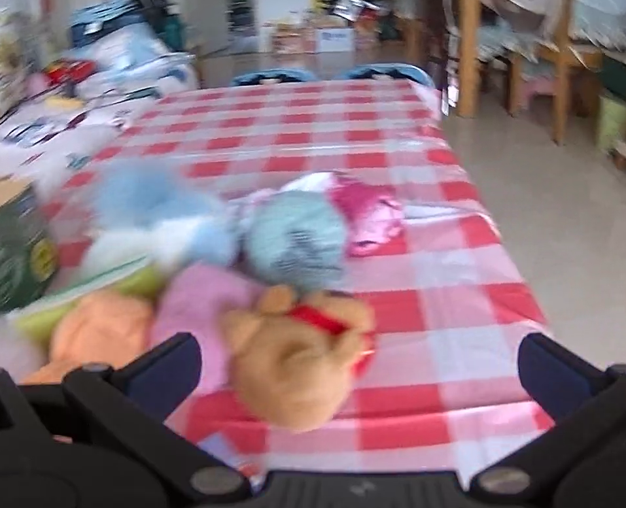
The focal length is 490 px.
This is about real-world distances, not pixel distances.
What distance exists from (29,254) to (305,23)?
4006mm

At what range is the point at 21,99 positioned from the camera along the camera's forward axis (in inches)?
59.71

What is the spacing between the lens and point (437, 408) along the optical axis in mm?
288

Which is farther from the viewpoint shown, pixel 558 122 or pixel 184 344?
pixel 558 122

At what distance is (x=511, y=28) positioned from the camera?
6.243 ft

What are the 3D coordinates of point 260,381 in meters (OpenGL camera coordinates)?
(-0.029, -0.070, -0.262)

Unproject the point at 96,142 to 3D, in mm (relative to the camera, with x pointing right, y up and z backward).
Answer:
(-546, 269, -1116)

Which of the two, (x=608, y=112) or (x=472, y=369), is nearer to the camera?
(x=472, y=369)

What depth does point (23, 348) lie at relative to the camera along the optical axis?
30.2 cm

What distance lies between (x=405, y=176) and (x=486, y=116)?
1806 mm

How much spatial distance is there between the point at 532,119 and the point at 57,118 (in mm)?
2002

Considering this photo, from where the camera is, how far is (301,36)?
12.716 ft

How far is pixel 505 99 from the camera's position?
7.252ft

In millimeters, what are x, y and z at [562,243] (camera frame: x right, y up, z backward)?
(686, 22, -1228)

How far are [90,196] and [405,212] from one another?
41.3 centimetres

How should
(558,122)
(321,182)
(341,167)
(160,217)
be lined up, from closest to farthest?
(160,217)
(321,182)
(341,167)
(558,122)

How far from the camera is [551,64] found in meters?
1.956

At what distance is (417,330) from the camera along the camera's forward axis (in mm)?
351

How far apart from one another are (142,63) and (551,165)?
1.635m

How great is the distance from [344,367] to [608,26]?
1.886 meters

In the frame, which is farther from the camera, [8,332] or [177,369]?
[8,332]

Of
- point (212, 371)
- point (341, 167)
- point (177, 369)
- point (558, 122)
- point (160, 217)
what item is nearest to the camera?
point (177, 369)

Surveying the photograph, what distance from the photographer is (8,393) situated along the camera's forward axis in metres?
0.072
